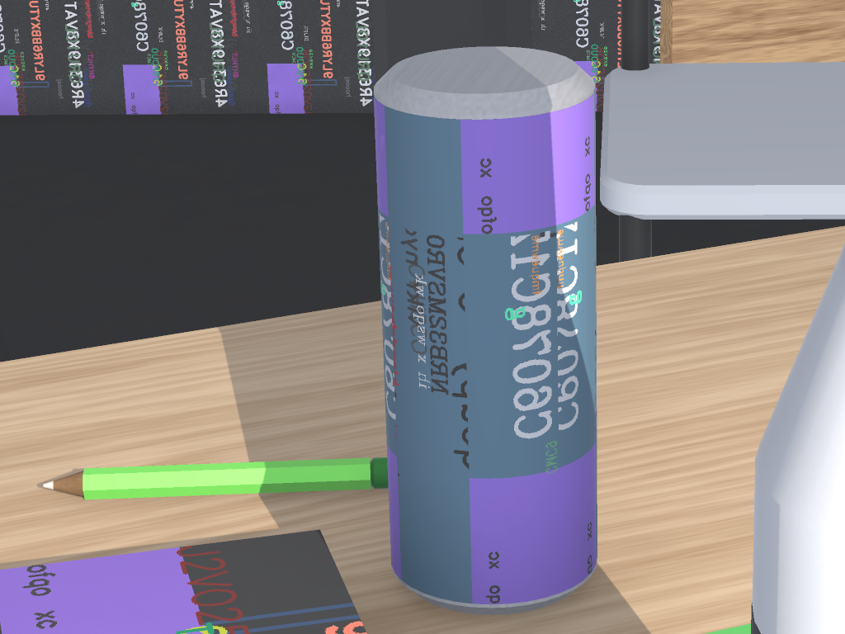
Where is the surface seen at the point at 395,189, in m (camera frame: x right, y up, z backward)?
(-0.006, 0.030, -0.563)

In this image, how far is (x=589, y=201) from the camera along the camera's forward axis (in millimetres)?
569

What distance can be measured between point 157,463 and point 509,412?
0.154 m

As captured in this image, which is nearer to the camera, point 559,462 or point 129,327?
point 559,462

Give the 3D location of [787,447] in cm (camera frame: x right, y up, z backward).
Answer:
(5.0, -1.8, -32.6)

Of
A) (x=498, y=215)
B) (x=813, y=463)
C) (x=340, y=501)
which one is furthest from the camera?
(x=340, y=501)

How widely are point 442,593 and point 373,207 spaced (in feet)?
9.466

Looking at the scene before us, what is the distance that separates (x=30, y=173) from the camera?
3.680m

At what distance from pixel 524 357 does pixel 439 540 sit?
5.3cm

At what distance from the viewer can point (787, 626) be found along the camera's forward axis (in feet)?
1.080

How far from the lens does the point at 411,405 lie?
0.580m

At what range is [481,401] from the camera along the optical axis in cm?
57.0

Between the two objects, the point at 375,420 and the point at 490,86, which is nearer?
the point at 490,86

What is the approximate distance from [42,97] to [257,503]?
11.180 feet

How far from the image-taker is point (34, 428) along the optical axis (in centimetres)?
71.6

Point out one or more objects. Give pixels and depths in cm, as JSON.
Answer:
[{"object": "can", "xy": [489, 324], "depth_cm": 56.3}]

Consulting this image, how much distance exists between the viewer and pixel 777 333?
772mm

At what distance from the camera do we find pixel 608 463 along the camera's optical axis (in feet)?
2.228
